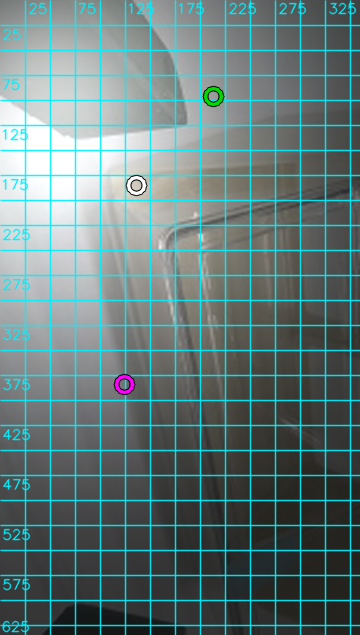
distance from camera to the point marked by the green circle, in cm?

26.4 centimetres

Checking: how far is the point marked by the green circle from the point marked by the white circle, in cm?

8.0 centimetres

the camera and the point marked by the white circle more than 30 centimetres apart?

no

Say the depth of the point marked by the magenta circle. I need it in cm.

24.6 centimetres

